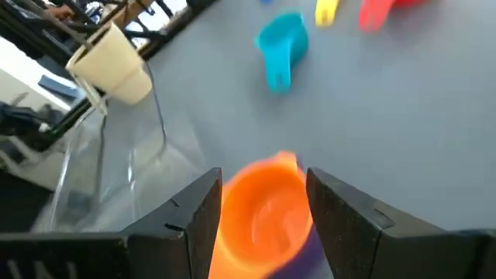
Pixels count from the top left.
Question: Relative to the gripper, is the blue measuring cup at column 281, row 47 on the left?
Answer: No

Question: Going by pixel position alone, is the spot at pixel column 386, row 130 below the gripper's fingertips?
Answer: No.

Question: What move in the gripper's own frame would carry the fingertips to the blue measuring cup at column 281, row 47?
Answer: Move 1 inch right, 2 inches up and 10 inches forward.

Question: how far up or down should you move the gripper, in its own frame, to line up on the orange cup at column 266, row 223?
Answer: In gripper coordinates, the vertical correction needed to align with the orange cup at column 266, row 223 is 4 inches down.

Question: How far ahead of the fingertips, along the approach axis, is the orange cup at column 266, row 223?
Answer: It's 4 inches.

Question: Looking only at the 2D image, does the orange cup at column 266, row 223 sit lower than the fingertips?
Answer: Yes.

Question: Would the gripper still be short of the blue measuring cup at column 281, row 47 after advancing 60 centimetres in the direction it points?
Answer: No

